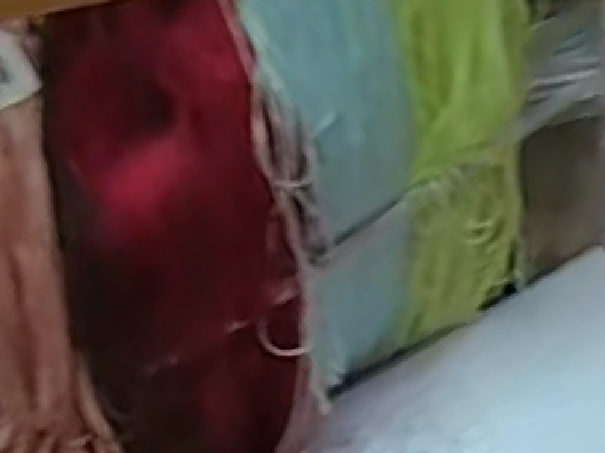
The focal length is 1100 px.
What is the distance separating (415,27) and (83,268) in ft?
0.507

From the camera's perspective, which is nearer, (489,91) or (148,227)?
(148,227)

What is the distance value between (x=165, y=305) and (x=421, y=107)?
127mm

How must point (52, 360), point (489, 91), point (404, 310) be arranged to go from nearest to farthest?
1. point (52, 360)
2. point (489, 91)
3. point (404, 310)

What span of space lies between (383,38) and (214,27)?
69 mm

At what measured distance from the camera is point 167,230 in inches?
15.18

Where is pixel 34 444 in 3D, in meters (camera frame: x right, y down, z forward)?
(-0.091, 0.075, 0.384)

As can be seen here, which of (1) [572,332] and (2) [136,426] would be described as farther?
(1) [572,332]

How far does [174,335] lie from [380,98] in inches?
4.61

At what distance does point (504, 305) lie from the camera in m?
0.515

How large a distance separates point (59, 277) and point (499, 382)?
221mm

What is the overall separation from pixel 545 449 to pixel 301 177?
0.612 feet

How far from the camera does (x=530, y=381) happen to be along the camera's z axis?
0.504 metres

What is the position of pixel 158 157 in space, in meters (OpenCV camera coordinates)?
(-0.049, -0.023, 0.382)

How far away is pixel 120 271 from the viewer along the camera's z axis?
0.382 m

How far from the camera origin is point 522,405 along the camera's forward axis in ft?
1.635

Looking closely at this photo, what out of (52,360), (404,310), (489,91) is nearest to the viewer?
(52,360)

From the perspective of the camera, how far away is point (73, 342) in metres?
0.379

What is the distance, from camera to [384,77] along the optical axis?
419 mm

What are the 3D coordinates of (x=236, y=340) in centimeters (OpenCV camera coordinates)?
(-2.4, 4.2, 41.0)

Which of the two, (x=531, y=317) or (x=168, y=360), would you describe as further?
(x=531, y=317)

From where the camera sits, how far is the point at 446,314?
1.638ft

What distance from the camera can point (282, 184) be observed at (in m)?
0.393
